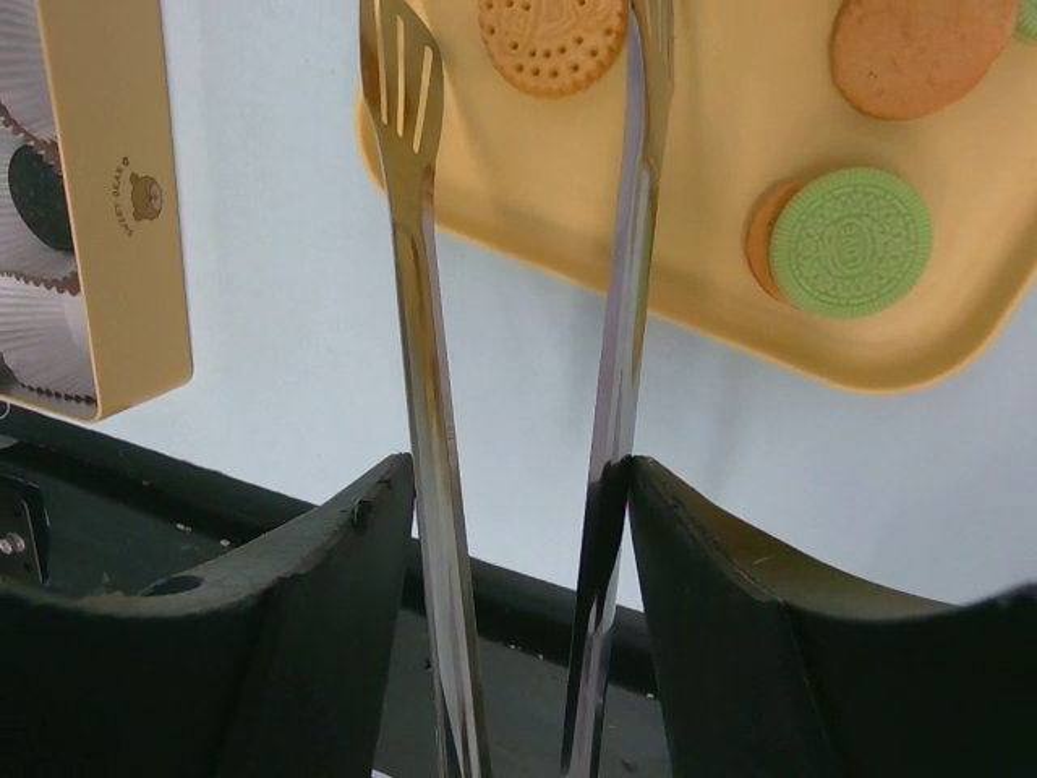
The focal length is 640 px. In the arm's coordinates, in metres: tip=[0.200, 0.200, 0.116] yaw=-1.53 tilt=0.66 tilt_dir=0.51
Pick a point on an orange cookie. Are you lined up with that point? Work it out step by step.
Orange cookie: pixel (551, 42)
Going straight down, the gripper lands at: (611, 362)
Gap right in the picture: about -0.020 m
Gap up in the picture: about 0.107 m
Picture right, in the arm's axes = (cos(yaw), sin(yaw)) = (cos(-1.53), sin(-1.53)) = (0.041, -0.999)
Picture up, in the arm's axes = (-sin(yaw), cos(yaw)) = (0.999, 0.041)
Move = gap right * picture right + gap up * picture up = -0.020 * (0.041, -0.999) + 0.107 * (0.999, 0.041) = (0.106, 0.024) m
New position = tip + move = (0.200, 0.200) + (0.106, 0.024) = (0.306, 0.224) m
Length of the move = sqrt(0.106^2 + 0.024^2) = 0.109 m
Lined up (within 0.02 m)? 0.109 >= 0.02, so no
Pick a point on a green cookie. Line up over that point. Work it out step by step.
Green cookie: pixel (851, 243)
Going straight down, the gripper lands at: (611, 362)
Gap right in the picture: about 0.074 m
Gap up in the picture: about 0.046 m
Picture right, in the arm's axes = (cos(yaw), sin(yaw)) = (cos(-1.53), sin(-1.53)) = (0.041, -0.999)
Picture up, in the arm's axes = (-sin(yaw), cos(yaw)) = (0.999, 0.041)
Move = gap right * picture right + gap up * picture up = 0.074 * (0.041, -0.999) + 0.046 * (0.999, 0.041) = (0.049, -0.072) m
New position = tip + move = (0.200, 0.200) + (0.049, -0.072) = (0.249, 0.128) m
Length of the move = sqrt(0.049^2 + (-0.072)^2) = 0.087 m
Lined up already (within 0.02 m)? 0.087 >= 0.02, so no
